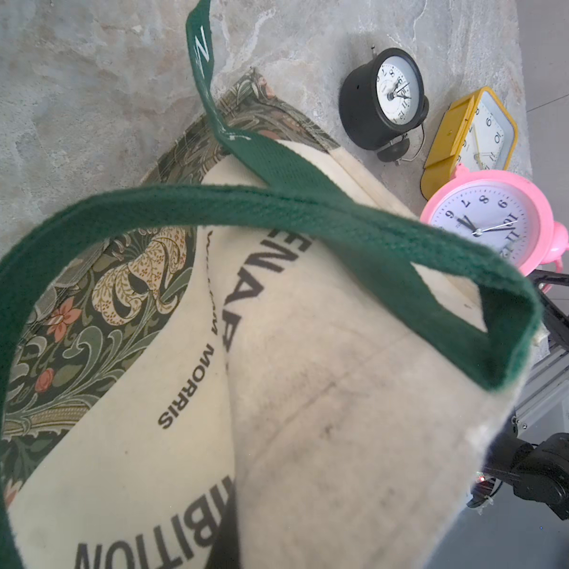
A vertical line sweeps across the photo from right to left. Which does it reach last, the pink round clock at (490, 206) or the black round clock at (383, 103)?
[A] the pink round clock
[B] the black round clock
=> B
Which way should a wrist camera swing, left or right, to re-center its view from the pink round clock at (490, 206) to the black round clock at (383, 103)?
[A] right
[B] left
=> B
